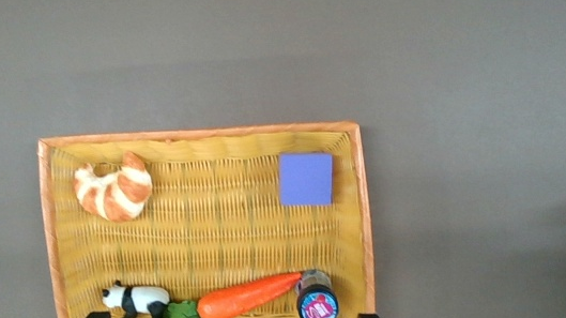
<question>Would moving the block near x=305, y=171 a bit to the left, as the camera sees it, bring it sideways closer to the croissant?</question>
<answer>yes</answer>
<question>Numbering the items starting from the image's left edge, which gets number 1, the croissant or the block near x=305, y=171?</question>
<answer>the croissant</answer>
